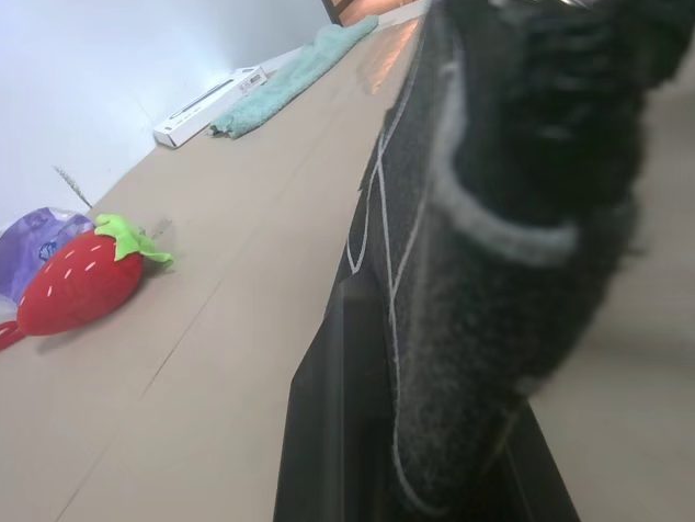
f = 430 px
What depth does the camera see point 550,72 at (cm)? about 3.8 centimeters
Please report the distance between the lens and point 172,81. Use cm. about 71.1 centimeters
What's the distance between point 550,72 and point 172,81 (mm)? about 791 millimeters
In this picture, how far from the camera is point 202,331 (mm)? about 266 millimeters
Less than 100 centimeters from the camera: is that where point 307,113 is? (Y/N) Y
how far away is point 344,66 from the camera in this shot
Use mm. about 532 millimeters
